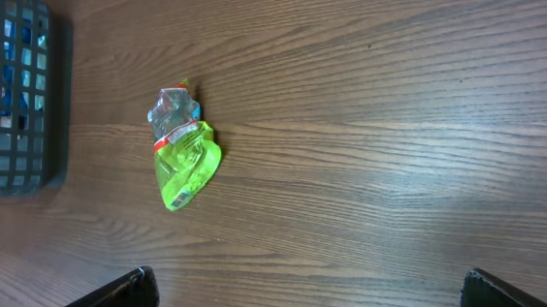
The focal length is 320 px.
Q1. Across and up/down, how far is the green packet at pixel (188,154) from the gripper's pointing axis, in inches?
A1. It's 6.2 in to the left and 3.2 in down.

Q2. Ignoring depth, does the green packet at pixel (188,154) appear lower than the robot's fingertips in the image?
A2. No.

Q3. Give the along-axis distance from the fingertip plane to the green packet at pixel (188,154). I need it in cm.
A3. Roughly 30.5 cm ahead of the tips.

